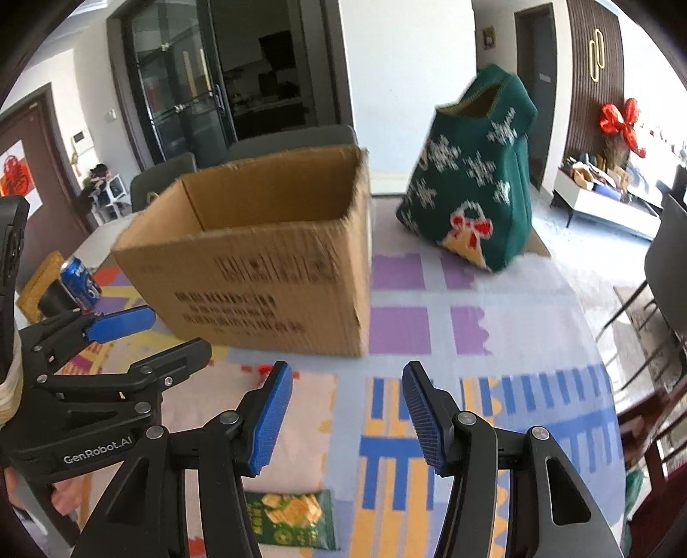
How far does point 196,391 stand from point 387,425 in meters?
0.19

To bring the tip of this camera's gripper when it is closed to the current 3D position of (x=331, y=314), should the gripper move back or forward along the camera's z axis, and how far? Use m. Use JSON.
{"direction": "forward", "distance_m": 0.064}

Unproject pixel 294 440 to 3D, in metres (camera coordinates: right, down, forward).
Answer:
(-0.045, 0.122, 0.197)

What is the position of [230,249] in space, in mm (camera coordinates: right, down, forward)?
(-73, -29, 152)

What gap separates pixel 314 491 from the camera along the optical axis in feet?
0.54

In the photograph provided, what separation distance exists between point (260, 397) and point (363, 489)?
0.460ft

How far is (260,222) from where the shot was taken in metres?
0.30

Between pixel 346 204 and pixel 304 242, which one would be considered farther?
pixel 346 204

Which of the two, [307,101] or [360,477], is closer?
[360,477]

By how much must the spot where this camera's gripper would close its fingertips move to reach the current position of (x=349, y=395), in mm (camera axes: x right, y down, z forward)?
(1, 52, 92)

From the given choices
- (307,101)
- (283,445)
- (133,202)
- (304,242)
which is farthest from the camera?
(307,101)

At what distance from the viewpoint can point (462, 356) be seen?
232 millimetres

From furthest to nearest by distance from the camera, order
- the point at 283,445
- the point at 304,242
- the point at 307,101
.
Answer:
the point at 307,101
the point at 283,445
the point at 304,242

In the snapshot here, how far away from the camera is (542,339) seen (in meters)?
0.23

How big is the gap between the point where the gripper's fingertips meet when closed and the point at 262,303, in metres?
0.10

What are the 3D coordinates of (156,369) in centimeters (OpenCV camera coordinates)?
(-9.3, 3.6, 10.1)

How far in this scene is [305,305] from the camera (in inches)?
7.35

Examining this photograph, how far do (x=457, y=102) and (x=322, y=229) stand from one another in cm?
24.8

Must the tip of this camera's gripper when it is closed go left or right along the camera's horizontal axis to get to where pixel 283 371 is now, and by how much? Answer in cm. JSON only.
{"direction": "left", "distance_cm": 2.9}

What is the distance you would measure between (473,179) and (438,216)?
64 millimetres

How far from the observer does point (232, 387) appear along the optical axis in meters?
0.23

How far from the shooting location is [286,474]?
0.17 meters

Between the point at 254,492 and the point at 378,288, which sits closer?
the point at 254,492

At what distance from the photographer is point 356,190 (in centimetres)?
15.6

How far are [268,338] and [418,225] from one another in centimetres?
23.3

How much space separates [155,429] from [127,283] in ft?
1.61

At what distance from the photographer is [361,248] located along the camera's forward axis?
183 millimetres
